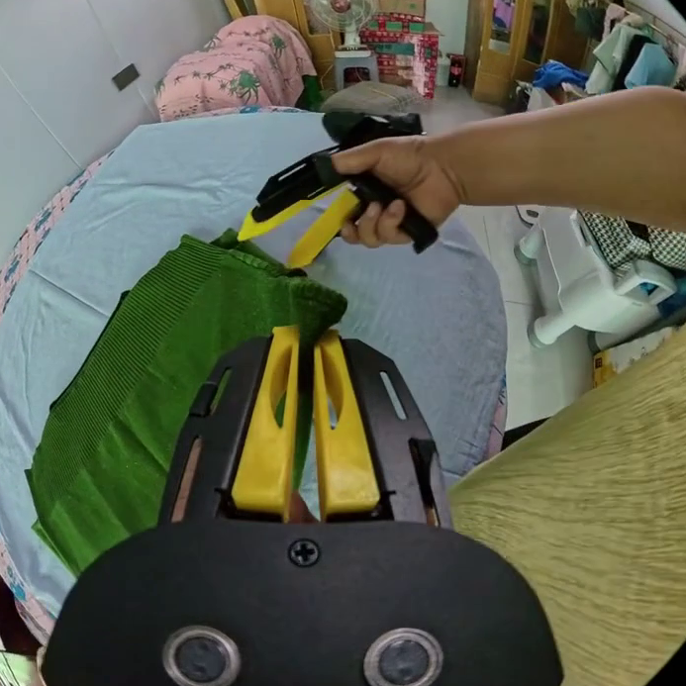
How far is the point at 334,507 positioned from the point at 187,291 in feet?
1.131

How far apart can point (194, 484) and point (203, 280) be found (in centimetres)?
32.5

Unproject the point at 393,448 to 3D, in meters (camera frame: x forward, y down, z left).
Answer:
(0.076, 0.030, -0.015)

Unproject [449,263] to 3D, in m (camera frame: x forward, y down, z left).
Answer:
(0.344, -0.100, -0.140)

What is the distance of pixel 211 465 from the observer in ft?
0.211

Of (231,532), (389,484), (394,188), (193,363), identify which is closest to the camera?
(231,532)

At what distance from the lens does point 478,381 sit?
298mm

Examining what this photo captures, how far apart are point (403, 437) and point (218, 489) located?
0.173ft

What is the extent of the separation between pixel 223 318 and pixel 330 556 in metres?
0.307

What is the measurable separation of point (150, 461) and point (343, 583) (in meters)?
0.316

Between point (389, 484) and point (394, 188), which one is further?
point (394, 188)

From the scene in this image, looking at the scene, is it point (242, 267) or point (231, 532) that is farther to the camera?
point (242, 267)

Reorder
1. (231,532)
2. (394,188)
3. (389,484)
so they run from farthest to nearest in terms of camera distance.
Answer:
(394,188)
(389,484)
(231,532)

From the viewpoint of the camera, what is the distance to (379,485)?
2.68 inches

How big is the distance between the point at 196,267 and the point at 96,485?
1.058 ft

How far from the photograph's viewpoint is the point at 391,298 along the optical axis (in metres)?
0.326

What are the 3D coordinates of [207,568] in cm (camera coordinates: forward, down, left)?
(4.0, 4.5, 2.5)

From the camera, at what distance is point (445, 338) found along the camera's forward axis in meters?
0.311

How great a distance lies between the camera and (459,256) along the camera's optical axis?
349 mm

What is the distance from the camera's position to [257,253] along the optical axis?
0.340 m

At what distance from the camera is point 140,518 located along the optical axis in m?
0.230

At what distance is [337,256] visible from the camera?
347 mm

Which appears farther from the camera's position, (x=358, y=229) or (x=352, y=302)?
(x=352, y=302)
